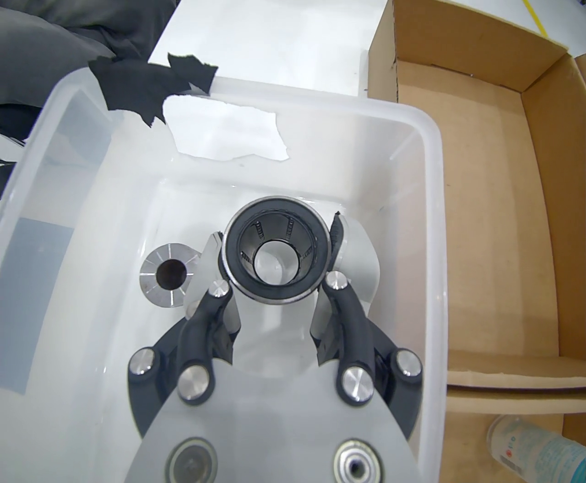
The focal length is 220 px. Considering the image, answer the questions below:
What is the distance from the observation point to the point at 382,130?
11.5 centimetres

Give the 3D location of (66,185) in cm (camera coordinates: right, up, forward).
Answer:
(-12.0, 2.6, 11.4)

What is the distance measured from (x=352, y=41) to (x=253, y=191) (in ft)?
0.77

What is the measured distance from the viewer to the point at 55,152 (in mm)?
103

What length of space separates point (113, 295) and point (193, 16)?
0.34 meters

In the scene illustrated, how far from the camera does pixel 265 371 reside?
16.4 cm

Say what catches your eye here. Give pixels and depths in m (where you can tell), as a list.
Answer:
- clear plastic bin (412, 183)
- steel cylindrical bearing (231, 249): 0.105 m

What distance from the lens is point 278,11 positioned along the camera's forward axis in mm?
262

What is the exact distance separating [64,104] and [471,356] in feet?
1.04

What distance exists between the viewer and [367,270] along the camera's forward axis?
98mm

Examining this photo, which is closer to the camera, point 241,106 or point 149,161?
point 241,106

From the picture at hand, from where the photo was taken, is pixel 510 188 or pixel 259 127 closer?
pixel 259 127

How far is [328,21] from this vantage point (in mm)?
260

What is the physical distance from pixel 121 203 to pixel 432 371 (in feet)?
0.76

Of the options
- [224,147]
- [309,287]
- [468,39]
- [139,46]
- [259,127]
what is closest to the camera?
[309,287]

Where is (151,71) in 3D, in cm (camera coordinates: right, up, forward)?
(-6.6, 8.0, 10.3)

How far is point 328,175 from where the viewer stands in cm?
16.6

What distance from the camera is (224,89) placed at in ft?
0.35
